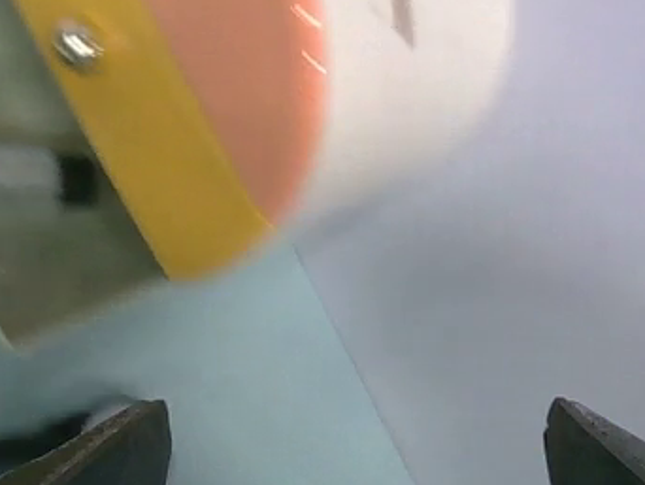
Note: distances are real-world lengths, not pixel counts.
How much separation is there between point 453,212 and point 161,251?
184 millimetres

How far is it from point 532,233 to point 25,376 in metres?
0.29

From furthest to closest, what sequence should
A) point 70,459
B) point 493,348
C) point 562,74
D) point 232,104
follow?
1. point 493,348
2. point 562,74
3. point 232,104
4. point 70,459

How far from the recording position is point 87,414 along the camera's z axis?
413 mm

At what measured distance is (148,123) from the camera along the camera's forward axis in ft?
1.12

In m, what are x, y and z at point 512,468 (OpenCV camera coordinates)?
(0.128, 0.153, 0.480)

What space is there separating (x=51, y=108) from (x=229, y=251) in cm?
14.5

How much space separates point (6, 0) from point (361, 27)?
0.694 ft

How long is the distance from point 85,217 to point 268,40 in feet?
0.52

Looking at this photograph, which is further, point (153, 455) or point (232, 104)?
point (232, 104)

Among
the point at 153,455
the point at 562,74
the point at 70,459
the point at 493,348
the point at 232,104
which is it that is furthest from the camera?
the point at 493,348

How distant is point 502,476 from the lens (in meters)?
0.49

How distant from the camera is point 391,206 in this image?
0.49 meters

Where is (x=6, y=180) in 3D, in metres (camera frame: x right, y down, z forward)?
(-0.163, -0.031, 0.396)

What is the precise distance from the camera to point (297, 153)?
0.29 metres

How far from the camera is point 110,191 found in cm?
39.1

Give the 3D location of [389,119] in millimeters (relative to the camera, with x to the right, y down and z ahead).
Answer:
(29, -52, 324)

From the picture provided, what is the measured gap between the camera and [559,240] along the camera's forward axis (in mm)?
415

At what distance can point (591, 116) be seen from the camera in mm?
385

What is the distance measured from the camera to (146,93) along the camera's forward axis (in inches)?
13.22

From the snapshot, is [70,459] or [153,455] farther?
[153,455]

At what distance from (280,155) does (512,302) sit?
0.21m

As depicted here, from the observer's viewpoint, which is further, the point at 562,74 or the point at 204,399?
the point at 204,399
